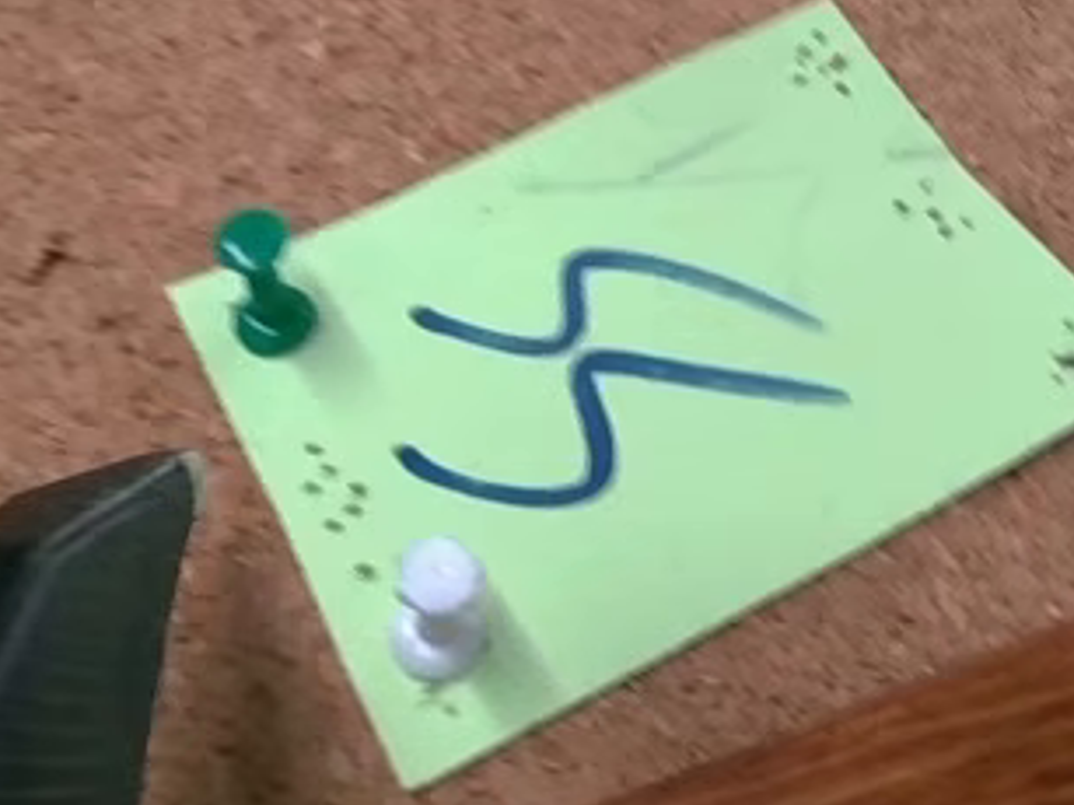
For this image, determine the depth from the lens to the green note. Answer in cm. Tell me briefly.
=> Roughly 12.9 centimeters from the viewpoint.
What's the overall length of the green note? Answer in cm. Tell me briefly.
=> Looks like 7.5 centimeters.
